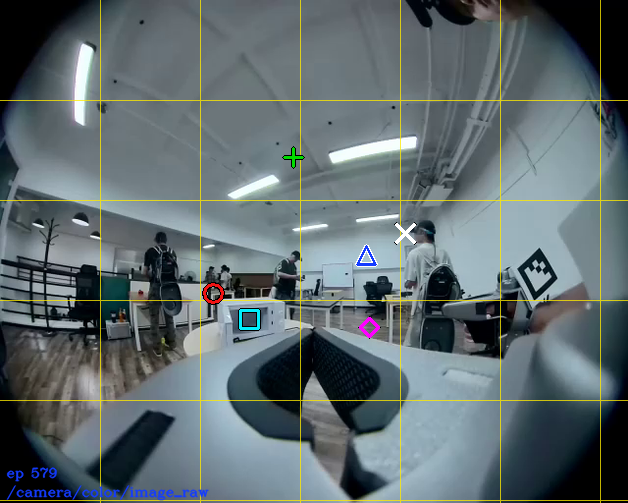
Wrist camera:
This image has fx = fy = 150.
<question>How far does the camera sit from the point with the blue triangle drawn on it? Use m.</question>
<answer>About 5.41 meters.</answer>
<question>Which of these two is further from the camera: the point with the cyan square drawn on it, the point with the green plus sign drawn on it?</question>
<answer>The point with the green plus sign drawn on it.</answer>
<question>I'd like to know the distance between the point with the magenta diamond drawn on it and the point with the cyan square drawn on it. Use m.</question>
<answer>About 3.05 meters.</answer>
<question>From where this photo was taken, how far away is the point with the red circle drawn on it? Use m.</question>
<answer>About 3.43 meters.</answer>
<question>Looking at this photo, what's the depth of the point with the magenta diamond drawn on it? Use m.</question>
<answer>About 3.20 meters.</answer>
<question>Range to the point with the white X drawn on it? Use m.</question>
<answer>About 5.06 meters.</answer>
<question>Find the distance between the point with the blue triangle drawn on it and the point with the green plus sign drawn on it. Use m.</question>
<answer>About 4.12 meters.</answer>
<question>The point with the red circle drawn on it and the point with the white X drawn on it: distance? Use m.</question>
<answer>About 6.59 meters.</answer>
